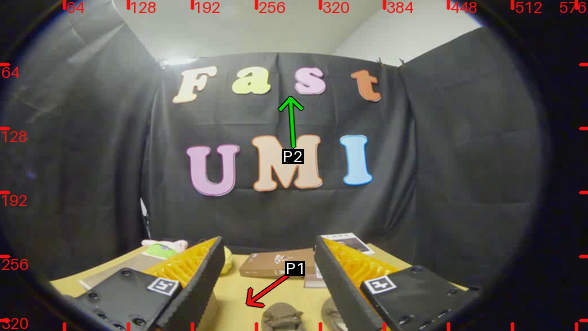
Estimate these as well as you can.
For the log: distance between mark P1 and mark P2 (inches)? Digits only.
44.4

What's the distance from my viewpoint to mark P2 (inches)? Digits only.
41.1

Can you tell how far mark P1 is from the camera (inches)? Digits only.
14.3

